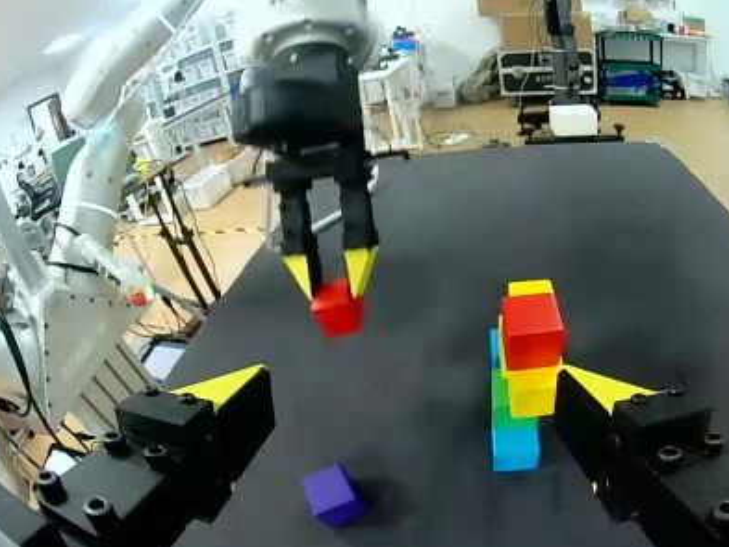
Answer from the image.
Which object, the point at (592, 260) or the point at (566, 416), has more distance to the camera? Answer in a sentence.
Out of the point at (592, 260) and the point at (566, 416), the one further from the camera is the point at (592, 260).
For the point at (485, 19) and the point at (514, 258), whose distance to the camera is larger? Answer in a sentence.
When the point at (485, 19) and the point at (514, 258) are compared by camera distance, the farther is the point at (485, 19).
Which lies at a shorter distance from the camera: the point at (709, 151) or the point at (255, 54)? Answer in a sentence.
The nearer to the camera, of the point at (709, 151) and the point at (255, 54), is the point at (255, 54).
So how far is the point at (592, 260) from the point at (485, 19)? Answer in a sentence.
The real-world distance between the point at (592, 260) and the point at (485, 19) is approximately 416.2 centimetres.
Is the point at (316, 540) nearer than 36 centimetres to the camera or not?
yep
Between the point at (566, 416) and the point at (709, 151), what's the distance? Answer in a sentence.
The actual distance between the point at (566, 416) and the point at (709, 151) is close to 314.4 centimetres.
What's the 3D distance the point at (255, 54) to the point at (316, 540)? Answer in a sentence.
The point at (316, 540) lies at a distance from the point at (255, 54) of about 35.8 centimetres.
